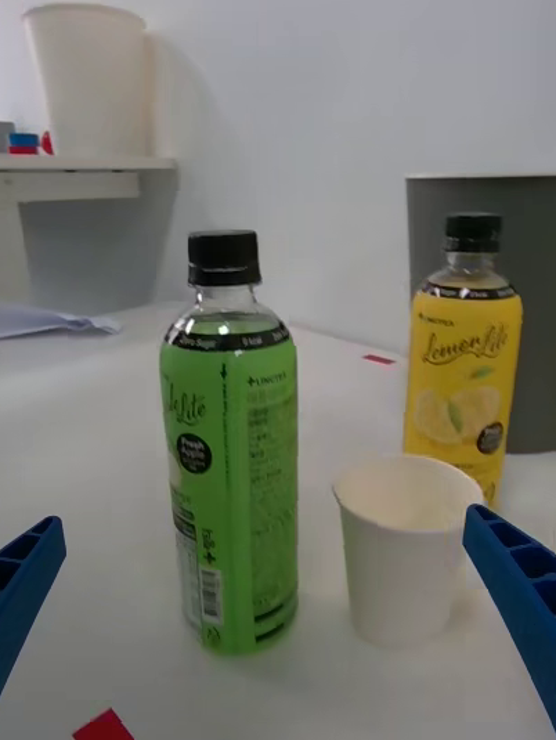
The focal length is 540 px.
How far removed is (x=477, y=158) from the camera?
0.612m

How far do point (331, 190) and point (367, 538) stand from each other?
2.044 ft

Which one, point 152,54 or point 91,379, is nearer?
point 91,379

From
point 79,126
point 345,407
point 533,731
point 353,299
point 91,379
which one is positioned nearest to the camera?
point 533,731

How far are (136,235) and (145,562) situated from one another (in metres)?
0.933

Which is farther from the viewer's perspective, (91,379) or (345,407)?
(91,379)

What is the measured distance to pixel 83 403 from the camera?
588mm

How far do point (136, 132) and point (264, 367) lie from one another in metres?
0.905

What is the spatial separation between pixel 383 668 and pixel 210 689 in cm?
8.5

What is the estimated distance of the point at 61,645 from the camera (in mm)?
281

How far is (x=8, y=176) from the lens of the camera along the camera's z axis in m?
0.887

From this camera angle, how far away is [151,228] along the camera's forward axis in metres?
1.110

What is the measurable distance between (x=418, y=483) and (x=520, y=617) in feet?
0.598

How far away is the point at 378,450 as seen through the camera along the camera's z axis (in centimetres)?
48.2

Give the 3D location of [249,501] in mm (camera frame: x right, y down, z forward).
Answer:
(-13, 58, 240)

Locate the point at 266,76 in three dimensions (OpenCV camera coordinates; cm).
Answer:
(-1.8, -44.1, 80.9)

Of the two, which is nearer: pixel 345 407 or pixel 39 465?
pixel 39 465

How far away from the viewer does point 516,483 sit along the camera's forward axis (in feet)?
1.404

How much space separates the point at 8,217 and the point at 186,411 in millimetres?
848

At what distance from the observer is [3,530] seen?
1.232 feet

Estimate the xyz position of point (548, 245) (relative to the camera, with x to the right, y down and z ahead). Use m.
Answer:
(0.197, -0.091, 0.397)

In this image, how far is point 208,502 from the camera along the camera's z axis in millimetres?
241

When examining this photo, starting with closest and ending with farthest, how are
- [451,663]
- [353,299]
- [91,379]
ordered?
[451,663]
[91,379]
[353,299]
